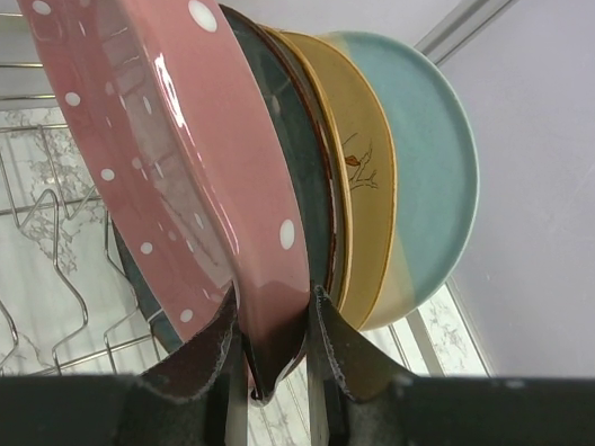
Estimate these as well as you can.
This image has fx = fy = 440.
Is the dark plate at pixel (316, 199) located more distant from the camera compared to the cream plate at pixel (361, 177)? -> no
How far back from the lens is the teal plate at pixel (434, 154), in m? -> 0.269
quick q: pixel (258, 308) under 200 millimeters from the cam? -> yes
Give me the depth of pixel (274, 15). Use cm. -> 36.6
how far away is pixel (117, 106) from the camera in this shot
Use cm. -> 19.9
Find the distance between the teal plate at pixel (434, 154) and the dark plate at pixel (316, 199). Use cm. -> 11.9
